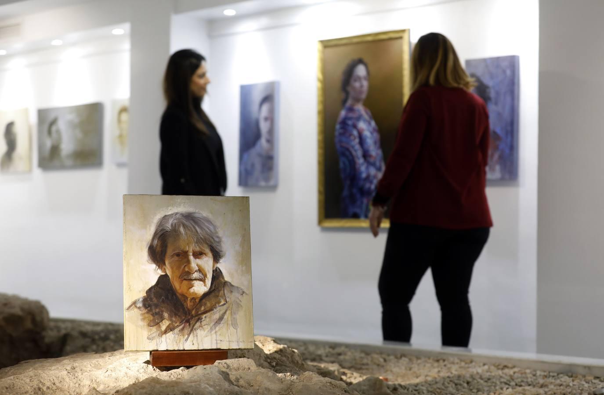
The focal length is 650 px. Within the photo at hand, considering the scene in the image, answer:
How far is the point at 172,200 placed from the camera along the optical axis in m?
1.96

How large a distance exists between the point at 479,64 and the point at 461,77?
176cm

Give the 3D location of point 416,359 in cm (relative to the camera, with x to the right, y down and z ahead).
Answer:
(49, 70, 281)

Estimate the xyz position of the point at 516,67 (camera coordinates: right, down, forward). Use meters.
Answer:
(1.60, -0.97, 4.87)

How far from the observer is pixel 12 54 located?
8305 millimetres

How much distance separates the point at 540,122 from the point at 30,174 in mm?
6465

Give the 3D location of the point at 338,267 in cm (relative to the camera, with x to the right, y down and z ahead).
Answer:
(32, 61, 571)

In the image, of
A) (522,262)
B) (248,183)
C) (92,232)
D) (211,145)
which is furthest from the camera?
(92,232)

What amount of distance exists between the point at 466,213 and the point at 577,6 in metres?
1.73

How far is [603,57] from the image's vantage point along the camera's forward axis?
3955 millimetres

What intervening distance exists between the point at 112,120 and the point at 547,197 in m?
5.10

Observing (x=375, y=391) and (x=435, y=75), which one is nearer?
(x=375, y=391)

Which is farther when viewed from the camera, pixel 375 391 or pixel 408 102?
pixel 408 102

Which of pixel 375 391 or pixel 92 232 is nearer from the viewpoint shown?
pixel 375 391

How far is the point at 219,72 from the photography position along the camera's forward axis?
6.28 meters

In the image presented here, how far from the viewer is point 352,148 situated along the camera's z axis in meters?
5.54

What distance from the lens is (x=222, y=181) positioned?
403 centimetres

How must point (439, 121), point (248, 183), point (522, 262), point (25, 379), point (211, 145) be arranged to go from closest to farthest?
point (25, 379)
point (439, 121)
point (211, 145)
point (522, 262)
point (248, 183)

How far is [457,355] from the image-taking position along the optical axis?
9.02ft

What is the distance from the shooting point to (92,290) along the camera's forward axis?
756 cm

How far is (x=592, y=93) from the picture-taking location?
3.98m

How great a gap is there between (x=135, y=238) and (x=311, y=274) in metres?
4.02

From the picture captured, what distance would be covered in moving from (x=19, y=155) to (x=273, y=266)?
4.21 metres
